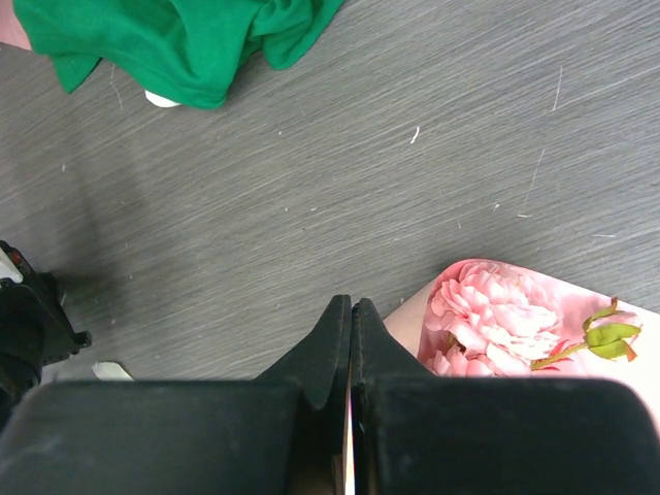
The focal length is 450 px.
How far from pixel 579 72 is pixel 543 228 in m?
0.097

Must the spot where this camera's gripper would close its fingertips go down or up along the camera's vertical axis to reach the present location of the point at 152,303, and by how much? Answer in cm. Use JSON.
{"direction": "down", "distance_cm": 2.6}

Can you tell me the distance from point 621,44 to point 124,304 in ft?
1.329

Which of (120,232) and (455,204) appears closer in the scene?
(455,204)

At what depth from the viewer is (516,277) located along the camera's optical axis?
234 millimetres

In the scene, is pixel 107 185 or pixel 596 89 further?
pixel 107 185

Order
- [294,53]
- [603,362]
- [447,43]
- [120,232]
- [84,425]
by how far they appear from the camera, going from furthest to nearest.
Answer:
[120,232] → [294,53] → [447,43] → [603,362] → [84,425]

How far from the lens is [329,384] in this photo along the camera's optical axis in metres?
0.075

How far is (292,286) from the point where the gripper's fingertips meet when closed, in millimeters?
182

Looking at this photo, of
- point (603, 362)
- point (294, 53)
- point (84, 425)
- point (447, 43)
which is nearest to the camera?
point (84, 425)

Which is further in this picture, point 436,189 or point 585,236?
point 436,189

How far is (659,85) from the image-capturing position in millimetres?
247

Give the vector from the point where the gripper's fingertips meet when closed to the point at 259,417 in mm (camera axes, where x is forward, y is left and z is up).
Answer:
(-116, 12, 7)

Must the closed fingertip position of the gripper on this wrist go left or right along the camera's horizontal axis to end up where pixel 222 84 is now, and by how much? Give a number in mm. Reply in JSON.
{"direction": "left", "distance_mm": 78}

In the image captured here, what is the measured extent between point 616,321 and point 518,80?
15.6 cm

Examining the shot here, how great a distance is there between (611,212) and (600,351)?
0.278 ft

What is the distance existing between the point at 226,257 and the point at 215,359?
0.261ft

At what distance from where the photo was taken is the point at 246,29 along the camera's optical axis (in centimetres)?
28.3

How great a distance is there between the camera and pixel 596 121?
0.258m

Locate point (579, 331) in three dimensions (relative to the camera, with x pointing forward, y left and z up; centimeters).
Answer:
(25.7, -15.0, -5.1)

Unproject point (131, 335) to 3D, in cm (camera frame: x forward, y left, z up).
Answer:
(37.9, 16.4, -7.3)

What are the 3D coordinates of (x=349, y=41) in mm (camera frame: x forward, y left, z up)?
(317, -14, 146)

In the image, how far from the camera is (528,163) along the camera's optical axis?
272 millimetres

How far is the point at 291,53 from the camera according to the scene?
327mm

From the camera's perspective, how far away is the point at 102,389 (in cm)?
3.5

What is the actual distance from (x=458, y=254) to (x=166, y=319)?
0.236m

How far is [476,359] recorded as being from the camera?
0.234m
